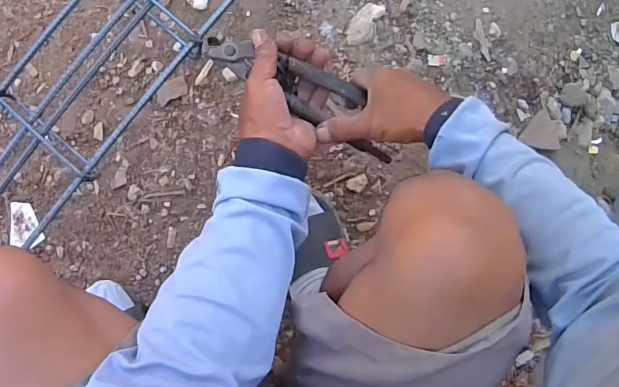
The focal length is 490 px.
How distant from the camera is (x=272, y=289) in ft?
1.21

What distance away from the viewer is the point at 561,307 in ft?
1.03

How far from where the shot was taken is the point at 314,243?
63.6cm

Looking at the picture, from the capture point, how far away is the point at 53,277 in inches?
11.77

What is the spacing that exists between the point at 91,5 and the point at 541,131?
733 millimetres

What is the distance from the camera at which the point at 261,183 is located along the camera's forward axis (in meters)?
0.39

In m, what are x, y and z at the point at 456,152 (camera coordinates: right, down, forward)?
(0.120, -0.030, 0.381)

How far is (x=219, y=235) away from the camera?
1.219ft

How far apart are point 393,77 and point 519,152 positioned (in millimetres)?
134

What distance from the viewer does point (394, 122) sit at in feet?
1.39

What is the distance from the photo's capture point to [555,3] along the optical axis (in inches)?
29.13

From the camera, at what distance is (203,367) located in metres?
0.31

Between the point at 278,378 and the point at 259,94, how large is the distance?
296mm

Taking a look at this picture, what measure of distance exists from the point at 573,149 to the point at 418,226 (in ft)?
2.03

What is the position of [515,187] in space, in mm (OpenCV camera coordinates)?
(159, 0, 350)

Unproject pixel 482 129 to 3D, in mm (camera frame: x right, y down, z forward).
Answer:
(140, -46, 371)
